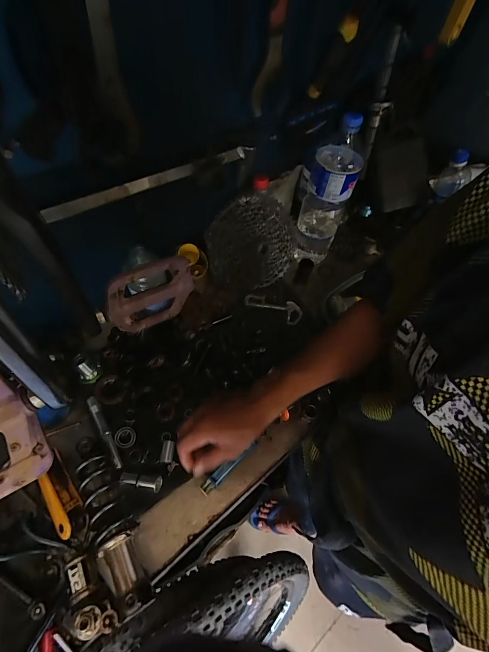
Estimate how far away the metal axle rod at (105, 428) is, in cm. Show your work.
Endpoints: (89, 396), (119, 469)
Physical size ≈ 12.9 cm
Size in pixels = sqrt((119 - 89)^2 + (469 - 396)^2) = 79 px
Focal length ≈ 310 px
Depth = focal length * physical size / size in pixels = 310 * 12.9 / 79 = 50.6 cm
